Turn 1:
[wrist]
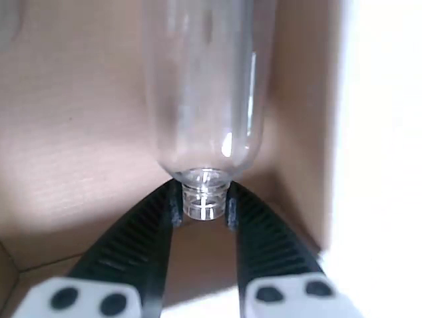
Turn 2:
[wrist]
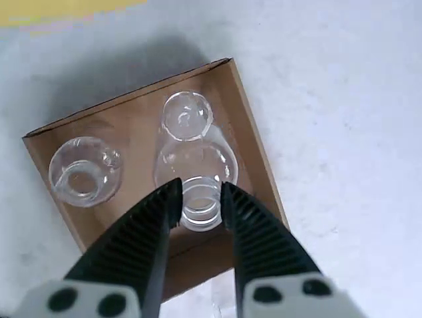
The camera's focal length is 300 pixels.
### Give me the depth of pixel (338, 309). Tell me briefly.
Roughly 7.2 centimeters from the viewpoint.

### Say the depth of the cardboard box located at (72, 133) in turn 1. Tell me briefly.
Roughly 13.9 centimeters.

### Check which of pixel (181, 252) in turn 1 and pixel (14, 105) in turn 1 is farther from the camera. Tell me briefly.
Farther: pixel (181, 252) in turn 1

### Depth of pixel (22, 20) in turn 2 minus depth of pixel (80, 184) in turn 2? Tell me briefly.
Around 6.9 centimeters deeper.

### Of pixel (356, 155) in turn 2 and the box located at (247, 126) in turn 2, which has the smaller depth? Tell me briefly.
Going with the box located at (247, 126) in turn 2.

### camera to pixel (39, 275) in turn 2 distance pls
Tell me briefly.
About 26.4 centimeters.

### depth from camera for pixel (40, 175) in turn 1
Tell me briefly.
14.2 centimeters.

